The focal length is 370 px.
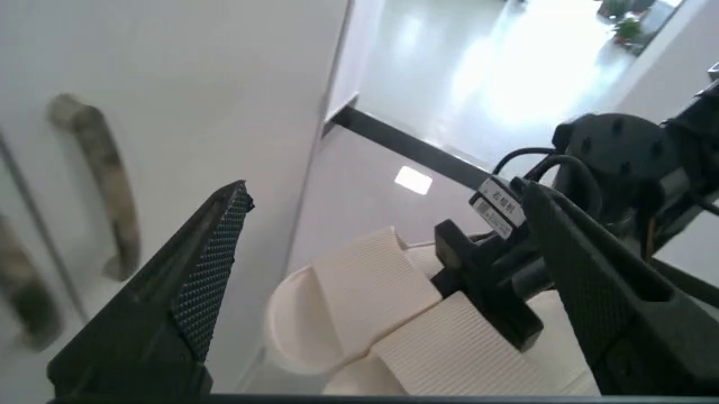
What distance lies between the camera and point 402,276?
26.7 cm

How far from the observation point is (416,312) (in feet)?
0.82
